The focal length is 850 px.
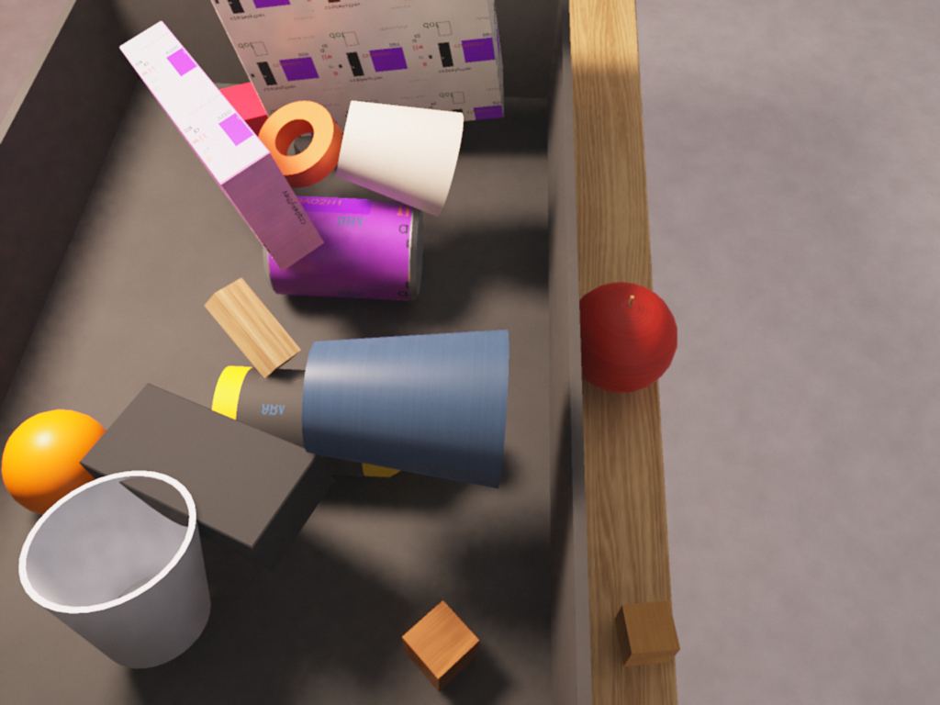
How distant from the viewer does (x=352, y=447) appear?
0.435 meters

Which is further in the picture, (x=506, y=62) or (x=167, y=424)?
(x=506, y=62)

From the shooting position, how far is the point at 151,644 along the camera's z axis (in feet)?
1.472

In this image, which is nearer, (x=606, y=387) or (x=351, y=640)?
(x=351, y=640)

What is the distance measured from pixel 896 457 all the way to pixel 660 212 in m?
0.639

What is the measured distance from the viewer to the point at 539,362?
2.056ft

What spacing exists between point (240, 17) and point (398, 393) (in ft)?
1.132

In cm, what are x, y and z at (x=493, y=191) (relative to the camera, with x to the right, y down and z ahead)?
(2.0, -13.8, 72.6)

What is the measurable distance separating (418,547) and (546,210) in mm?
314

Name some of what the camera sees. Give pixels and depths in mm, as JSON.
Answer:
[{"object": "cup", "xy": [114, 562], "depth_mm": 492}, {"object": "box", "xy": [218, 471], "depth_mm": 465}]

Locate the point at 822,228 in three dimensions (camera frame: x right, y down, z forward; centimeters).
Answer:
(70.7, -25.0, 169.7)

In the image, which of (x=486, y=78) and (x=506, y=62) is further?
(x=506, y=62)

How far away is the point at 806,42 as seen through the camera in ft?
6.692

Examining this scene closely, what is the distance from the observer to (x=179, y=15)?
2.429 ft

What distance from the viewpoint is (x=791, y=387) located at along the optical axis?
1480 millimetres

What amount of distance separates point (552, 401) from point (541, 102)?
33.9 cm

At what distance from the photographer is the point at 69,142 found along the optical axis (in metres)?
0.674

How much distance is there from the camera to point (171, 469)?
0.471m
